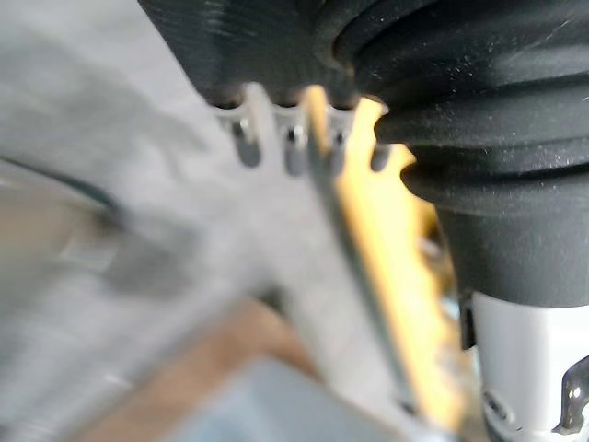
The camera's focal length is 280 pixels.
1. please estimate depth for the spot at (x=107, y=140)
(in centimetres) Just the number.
43.6
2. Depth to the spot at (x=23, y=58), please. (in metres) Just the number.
0.363
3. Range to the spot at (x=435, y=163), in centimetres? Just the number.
7.0
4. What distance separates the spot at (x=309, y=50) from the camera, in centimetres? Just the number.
7.8
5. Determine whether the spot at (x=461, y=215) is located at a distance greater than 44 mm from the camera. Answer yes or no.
yes
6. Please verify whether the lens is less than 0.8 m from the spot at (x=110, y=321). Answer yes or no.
yes
